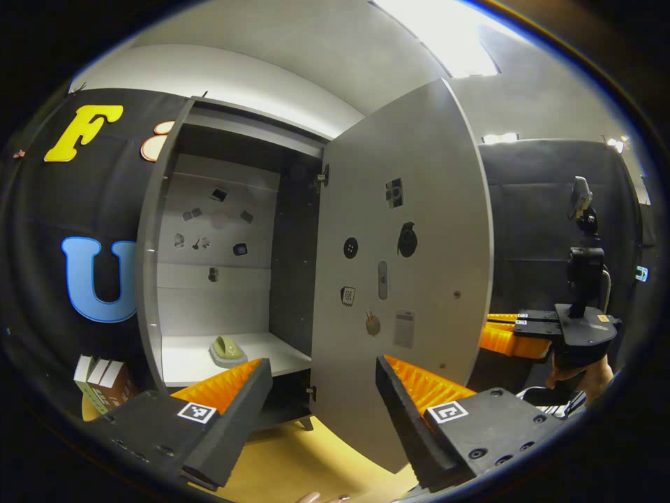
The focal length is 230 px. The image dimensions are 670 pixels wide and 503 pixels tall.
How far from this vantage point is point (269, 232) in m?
0.726

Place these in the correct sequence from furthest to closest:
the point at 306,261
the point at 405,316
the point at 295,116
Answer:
the point at 295,116 > the point at 306,261 > the point at 405,316

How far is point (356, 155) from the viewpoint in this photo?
426 millimetres

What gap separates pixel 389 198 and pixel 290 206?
14.93 inches

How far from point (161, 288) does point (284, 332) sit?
1.302 ft

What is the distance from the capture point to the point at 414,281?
0.302 m

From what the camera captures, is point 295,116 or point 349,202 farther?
point 295,116

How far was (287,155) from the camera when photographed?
1.751 feet

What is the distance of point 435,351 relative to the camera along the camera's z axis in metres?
0.254

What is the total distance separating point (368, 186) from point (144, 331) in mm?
483

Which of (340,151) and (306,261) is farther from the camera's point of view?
(306,261)

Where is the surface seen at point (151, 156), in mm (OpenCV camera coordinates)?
(-664, -402, 540)

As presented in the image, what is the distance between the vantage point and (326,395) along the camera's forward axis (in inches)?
16.11

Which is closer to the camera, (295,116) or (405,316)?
(405,316)

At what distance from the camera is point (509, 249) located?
3.004 feet

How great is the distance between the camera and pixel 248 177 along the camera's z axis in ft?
2.209

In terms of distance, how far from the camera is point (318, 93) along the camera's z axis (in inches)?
53.42

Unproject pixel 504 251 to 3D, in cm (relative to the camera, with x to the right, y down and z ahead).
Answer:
(87.7, -0.2, 91.4)

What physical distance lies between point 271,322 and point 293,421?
15.08 inches

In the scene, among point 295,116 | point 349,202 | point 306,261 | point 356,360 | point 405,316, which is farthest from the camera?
point 295,116

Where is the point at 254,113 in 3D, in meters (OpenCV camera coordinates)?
(-0.178, -0.360, 0.395)

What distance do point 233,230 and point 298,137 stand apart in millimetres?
369

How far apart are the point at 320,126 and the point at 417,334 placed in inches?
62.20
